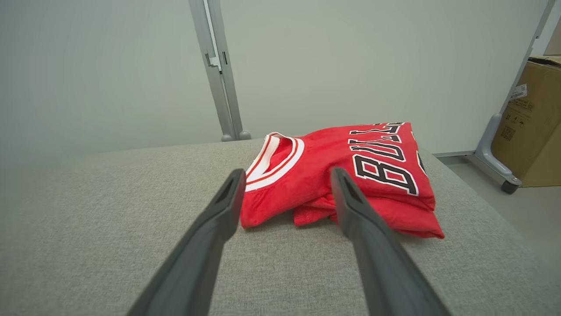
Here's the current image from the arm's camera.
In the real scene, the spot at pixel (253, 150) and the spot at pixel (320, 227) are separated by 20 cm, point to point.
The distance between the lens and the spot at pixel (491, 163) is 84 cm.
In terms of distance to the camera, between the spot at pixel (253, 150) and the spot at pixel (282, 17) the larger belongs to the spot at pixel (282, 17).
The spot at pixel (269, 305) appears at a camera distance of 19 cm.
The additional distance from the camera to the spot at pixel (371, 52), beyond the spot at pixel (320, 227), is 35 cm.
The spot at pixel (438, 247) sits 22 cm from the camera.
